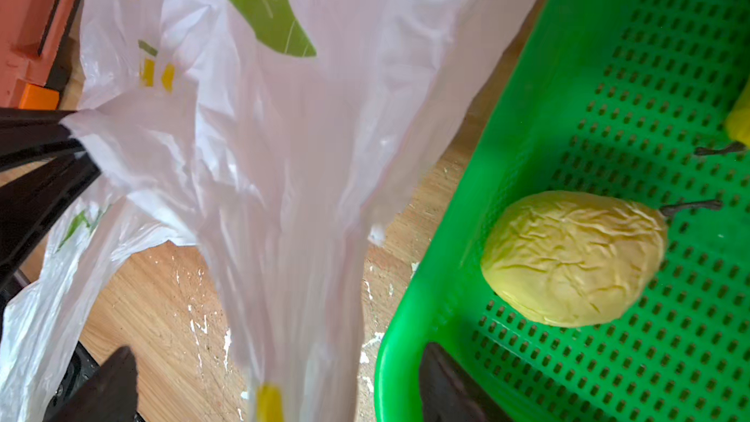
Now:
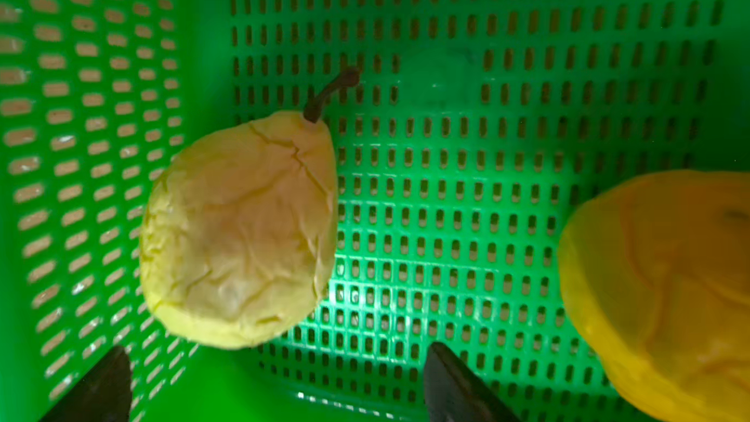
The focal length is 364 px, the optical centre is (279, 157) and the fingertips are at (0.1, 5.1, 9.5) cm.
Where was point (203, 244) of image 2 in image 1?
[583, 246]
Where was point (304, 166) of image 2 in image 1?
[655, 237]
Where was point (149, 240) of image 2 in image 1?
[531, 229]
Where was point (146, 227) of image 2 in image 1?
[531, 221]
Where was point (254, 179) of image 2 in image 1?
[627, 230]
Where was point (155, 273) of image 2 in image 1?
[529, 248]
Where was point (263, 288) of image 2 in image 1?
[611, 287]
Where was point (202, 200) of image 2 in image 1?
[590, 224]
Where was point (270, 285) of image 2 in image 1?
[615, 288]
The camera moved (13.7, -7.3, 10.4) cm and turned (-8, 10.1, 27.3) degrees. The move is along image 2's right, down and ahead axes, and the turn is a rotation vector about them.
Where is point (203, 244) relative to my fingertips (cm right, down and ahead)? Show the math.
Match in image 1: (583, 246)
Lens distortion: small
Without the rotation = (583, 246) rotated by (8, -10.1, -27.3) degrees = (484, 71)
Disparity in x = 484 - 203 = 281 px
Pixels from centre = 484 - 279 = 205 px
Depth = (focal length * move right - pixels from centre * move ahead) / disparity = (364 * 13.7 - 205 * 10.4) / 281 = (4986.8 - 2132) / 281 = 2854.8 / 281 = 10.2 cm
Right of the camera = (x - centre x) * depth / focal length = (203 - 279) * 10.2 / 364 = -2.1 cm
Down from the camera = (y - centre y) * depth / focal length = (244 - 157) * 10.2 / 364 = 2.4 cm
Offset = (right, down, depth) - fingertips = (-2.1, 2.4, 10.2) - (0.1, 5.1, 9.5) = (-2.2, -2.7, 0.7) cm
Between the fingers? no
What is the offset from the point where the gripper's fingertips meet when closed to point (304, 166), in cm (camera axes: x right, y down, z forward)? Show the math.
Match in image 1: (655, 237)
Lens distortion: small
Without the rotation = (655, 237) rotated by (8, -10.1, -27.3) degrees = (531, 37)
Disparity in x = 531 - 304 = 227 px
Pixels from centre = 531 - 279 = 252 px
Depth = (focal length * move right - pixels from centre * move ahead) / disparity = (364 * 13.7 - 252 * 10.4) / 227 = (4986.8 - 2620.8) / 227 = 2366 / 227 = 10.4 cm
Right of the camera = (x - centre x) * depth / focal length = (304 - 279) * 10.4 / 364 = 0.7 cm
Down from the camera = (y - centre y) * depth / focal length = (166 - 157) * 10.4 / 364 = 0.3 cm
Offset = (right, down, depth) - fingertips = (0.7, 0.3, 10.4) - (0.1, 5.1, 9.5) = (0.6, -4.8, 0.9) cm
Between the fingers? no
